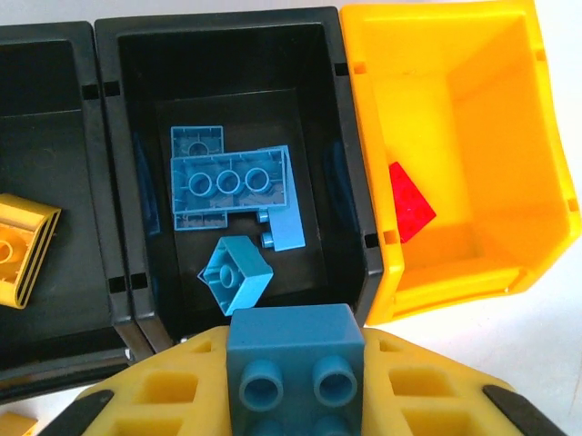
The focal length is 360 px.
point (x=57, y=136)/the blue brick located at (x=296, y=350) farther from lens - point (x=57, y=136)
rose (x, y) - not visible
